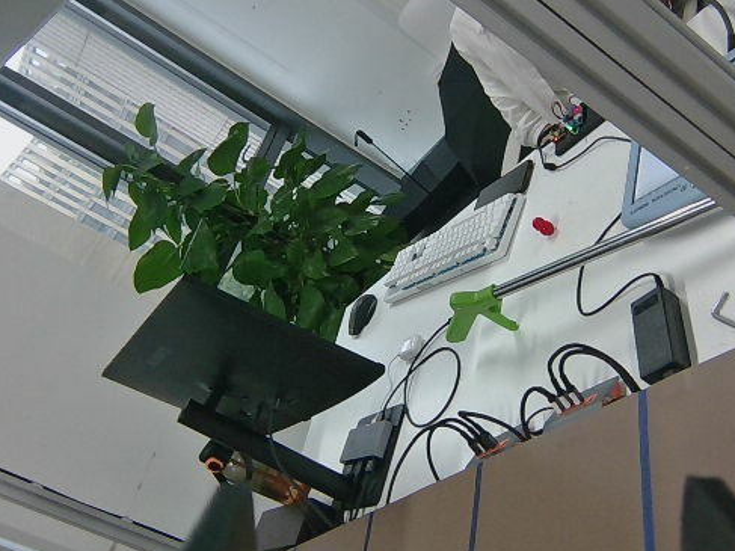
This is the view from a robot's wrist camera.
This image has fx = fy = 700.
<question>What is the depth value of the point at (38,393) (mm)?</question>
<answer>2362 millimeters.</answer>
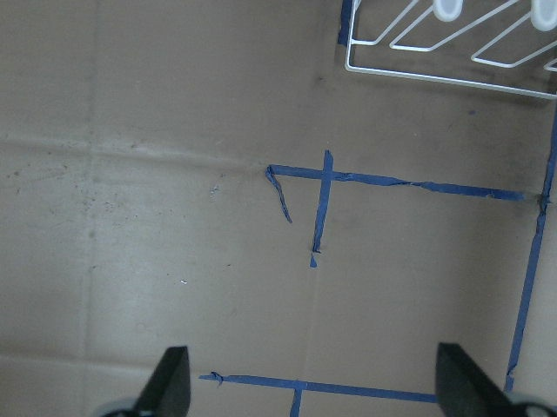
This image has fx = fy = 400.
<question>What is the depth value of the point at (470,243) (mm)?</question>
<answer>445 millimeters.</answer>
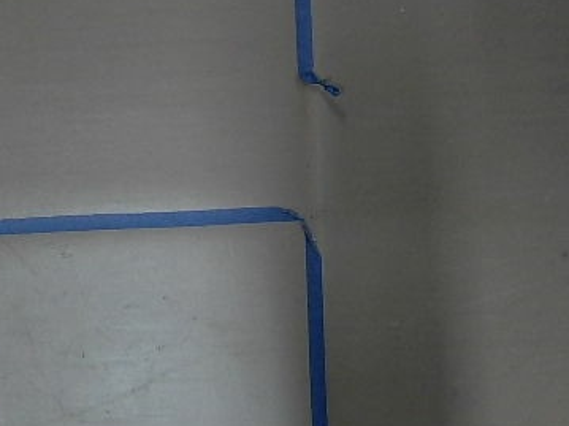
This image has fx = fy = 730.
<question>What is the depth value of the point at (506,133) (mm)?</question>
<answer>469 millimeters.</answer>
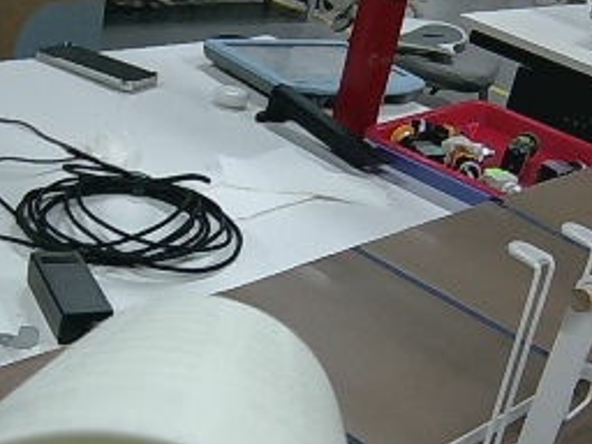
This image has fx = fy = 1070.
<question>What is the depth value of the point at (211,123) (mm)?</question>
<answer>1413 millimeters.</answer>
